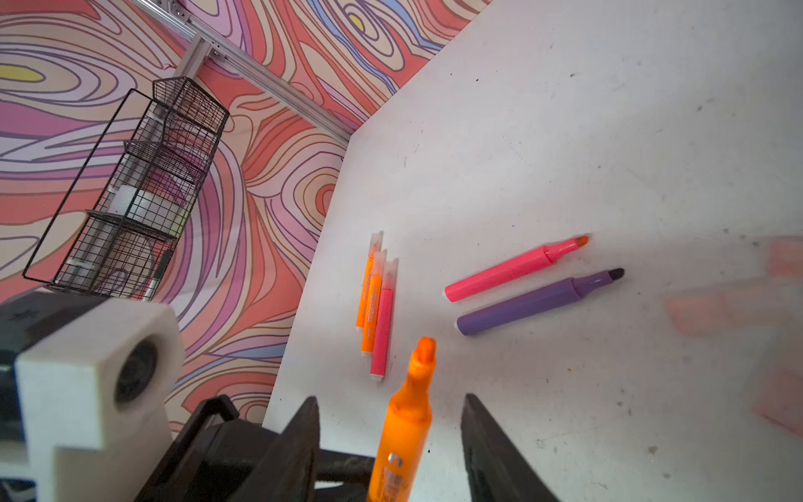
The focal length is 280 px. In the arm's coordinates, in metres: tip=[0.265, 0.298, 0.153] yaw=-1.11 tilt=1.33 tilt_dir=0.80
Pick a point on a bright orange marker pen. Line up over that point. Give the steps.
Bright orange marker pen: at (405, 459)
Spot straight below the gripper: (390, 411)
Error right in the image ~ -0.004 m
Error up in the image ~ -0.012 m
Image right, in the arm's axes = (cos(yaw), sin(yaw)) = (cos(-1.11), sin(-1.11)) = (0.445, -0.896)
Image up, in the arm's axes = (-sin(yaw), cos(yaw)) = (0.896, 0.445)
Move = error right * image right + error up * image up = -0.004 * (0.445, -0.896) + (-0.012) * (0.896, 0.445) = (-0.013, -0.002) m
New position = tip + move = (0.265, 0.298) + (-0.013, -0.002) = (0.252, 0.296) m
Length of the move = sqrt((-0.013)**2 + (-0.002)**2) = 0.013 m
Lined up already (within 0.02 m)? 0.013 < 0.02, so yes
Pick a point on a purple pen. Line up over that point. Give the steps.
Purple pen: at (570, 290)
Spot straight below the gripper: (390, 411)
Error right in the image ~ 0.035 m
Error up in the image ~ 0.073 m
Image right, in the arm's axes = (cos(yaw), sin(yaw)) = (cos(-1.11), sin(-1.11)) = (0.445, -0.896)
Image up, in the arm's axes = (-sin(yaw), cos(yaw)) = (0.896, 0.445)
Move = error right * image right + error up * image up = 0.035 * (0.445, -0.896) + 0.073 * (0.896, 0.445) = (0.081, 0.001) m
New position = tip + move = (0.265, 0.298) + (0.081, 0.001) = (0.346, 0.299) m
Length of the move = sqrt(0.081**2 + 0.001**2) = 0.081 m
Lined up already (within 0.02 m)? 0.081 >= 0.02, so no
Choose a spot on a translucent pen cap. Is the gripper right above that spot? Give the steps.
Translucent pen cap: at (391, 267)
Spot straight below the gripper: (390, 411)
Error right in the image ~ -0.150 m
Error up in the image ~ 0.199 m
Image right, in the arm's axes = (cos(yaw), sin(yaw)) = (cos(-1.11), sin(-1.11)) = (0.445, -0.896)
Image up, in the arm's axes = (-sin(yaw), cos(yaw)) = (0.896, 0.445)
Move = error right * image right + error up * image up = -0.150 * (0.445, -0.896) + 0.199 * (0.896, 0.445) = (0.112, 0.223) m
New position = tip + move = (0.265, 0.298) + (0.112, 0.223) = (0.377, 0.521) m
Length of the move = sqrt(0.112**2 + 0.223**2) = 0.250 m
Lined up (within 0.02 m)? 0.250 >= 0.02, so no
